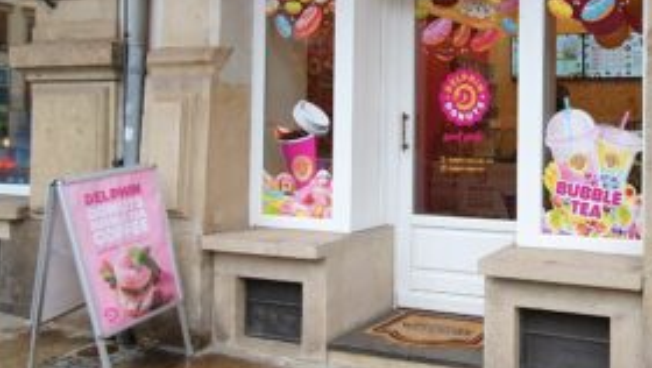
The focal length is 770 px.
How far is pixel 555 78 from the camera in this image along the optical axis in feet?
15.1

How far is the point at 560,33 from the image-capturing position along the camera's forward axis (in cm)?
456

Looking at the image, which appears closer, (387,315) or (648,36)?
(648,36)

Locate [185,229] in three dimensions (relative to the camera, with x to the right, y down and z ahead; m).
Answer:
(-0.93, 0.29, 5.44)

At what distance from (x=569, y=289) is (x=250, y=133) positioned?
261cm

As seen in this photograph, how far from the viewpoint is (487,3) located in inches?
204

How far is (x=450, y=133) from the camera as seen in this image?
5399 millimetres

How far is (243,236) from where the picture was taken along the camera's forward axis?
5.36m

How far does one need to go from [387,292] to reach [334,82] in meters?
1.54

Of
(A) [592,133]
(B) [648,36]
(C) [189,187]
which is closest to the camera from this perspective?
(B) [648,36]

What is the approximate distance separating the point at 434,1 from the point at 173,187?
7.35 feet

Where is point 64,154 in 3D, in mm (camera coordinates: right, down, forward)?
(-1893, -233, 5987)

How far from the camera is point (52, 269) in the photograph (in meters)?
4.87

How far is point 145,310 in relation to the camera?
16.5 ft

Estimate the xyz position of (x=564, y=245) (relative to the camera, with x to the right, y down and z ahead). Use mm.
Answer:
(1434, 373, 4524)

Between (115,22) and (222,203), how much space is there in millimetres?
1555

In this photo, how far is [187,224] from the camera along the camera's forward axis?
5435 millimetres

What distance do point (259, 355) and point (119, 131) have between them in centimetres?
191

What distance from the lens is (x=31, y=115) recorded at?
6633 millimetres

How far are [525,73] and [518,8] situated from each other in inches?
22.8

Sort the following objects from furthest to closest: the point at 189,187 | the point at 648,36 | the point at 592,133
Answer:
the point at 189,187, the point at 592,133, the point at 648,36

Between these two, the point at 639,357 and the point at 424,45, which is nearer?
the point at 639,357

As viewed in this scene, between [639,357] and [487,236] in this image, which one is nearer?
[639,357]
